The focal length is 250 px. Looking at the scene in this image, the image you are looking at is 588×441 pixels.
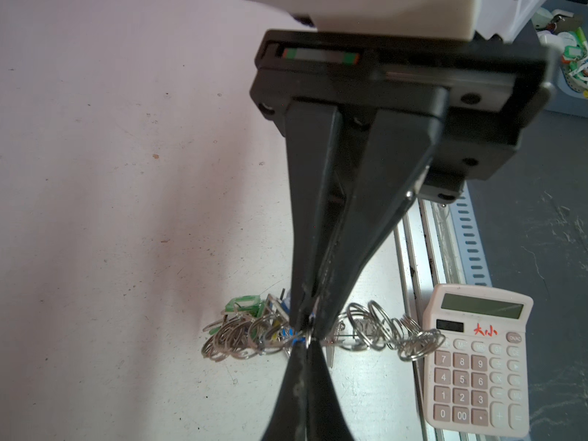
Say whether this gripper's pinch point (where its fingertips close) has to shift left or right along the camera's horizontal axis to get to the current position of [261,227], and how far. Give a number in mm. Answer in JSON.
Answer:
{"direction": "left", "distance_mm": 44}

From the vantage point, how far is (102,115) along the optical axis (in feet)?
1.126

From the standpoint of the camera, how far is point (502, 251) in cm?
34.1

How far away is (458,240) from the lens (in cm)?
33.9

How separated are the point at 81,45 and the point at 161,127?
180mm

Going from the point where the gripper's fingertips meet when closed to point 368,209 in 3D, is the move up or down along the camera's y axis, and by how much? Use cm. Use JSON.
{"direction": "up", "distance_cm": 5.3}

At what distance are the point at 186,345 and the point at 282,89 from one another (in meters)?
0.268

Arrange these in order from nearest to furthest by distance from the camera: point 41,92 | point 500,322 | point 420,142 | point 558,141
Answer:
point 420,142, point 500,322, point 41,92, point 558,141

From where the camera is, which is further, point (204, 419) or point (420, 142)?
point (204, 419)

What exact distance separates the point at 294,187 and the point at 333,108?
0.095 feet

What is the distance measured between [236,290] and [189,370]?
0.084m

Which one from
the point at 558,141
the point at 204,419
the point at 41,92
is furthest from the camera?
the point at 558,141

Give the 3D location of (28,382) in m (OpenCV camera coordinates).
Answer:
(-0.249, 0.142, 0.247)

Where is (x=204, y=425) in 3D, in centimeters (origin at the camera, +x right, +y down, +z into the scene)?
(-8.7, 18.7, 24.9)

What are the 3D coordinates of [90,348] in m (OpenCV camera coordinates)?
(-0.203, 0.120, 0.260)

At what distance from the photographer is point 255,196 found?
0.330 meters

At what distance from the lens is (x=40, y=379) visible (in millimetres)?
249

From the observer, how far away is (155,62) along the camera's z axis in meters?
0.380

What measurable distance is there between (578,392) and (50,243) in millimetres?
645

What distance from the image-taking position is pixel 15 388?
245 millimetres

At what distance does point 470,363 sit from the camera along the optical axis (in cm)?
26.9

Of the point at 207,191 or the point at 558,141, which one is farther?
the point at 558,141

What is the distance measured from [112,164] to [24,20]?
0.270 m

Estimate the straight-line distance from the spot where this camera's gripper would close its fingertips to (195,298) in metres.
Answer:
0.223

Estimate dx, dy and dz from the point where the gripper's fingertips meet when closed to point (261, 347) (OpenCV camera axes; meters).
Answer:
(-0.019, 0.005, 0.021)

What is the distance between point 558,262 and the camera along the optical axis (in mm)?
344

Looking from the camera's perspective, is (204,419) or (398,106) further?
(204,419)
